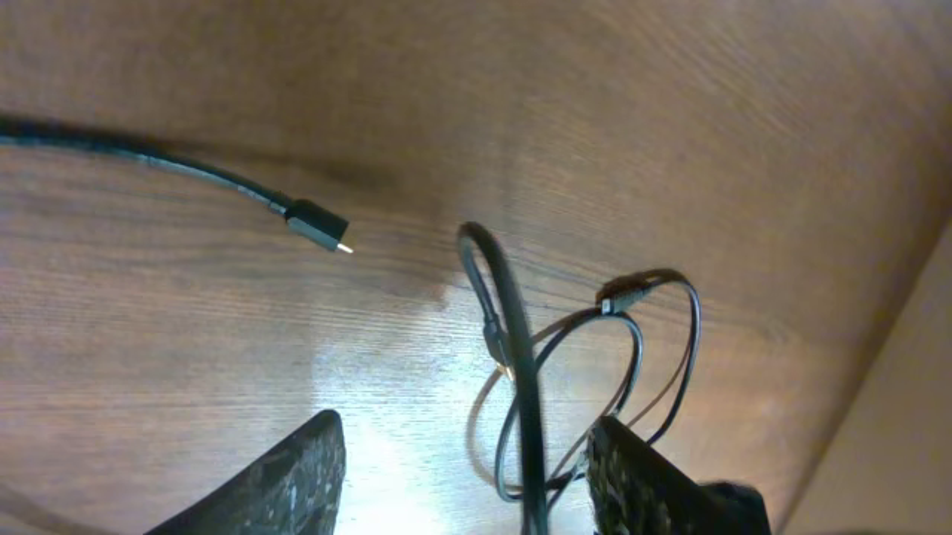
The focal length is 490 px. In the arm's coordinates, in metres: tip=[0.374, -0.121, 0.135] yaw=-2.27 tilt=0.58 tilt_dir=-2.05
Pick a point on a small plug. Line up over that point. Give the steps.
Small plug: pixel (316, 223)
Going straight down, the gripper lands at: (297, 249)
Error right in the image ~ 0.006 m
Error up in the image ~ 0.015 m
Image right, in the arm's axes = (cos(yaw), sin(yaw)) = (cos(-2.27), sin(-2.27)) = (-0.644, -0.765)
Image up, in the arm's axes = (-sin(yaw), cos(yaw)) = (0.765, -0.644)
Move = error right * image right + error up * image up = 0.006 * (-0.644, -0.765) + 0.015 * (0.765, -0.644) = (0.008, -0.014) m
Goal = tip + move = (0.374, -0.121) + (0.008, -0.014) = (0.382, -0.135) m
Distance to move = sqrt(0.008**2 + (-0.014)**2) = 0.016 m
Lined up to begin with (within 0.02 m)? 0.016 < 0.02, so yes
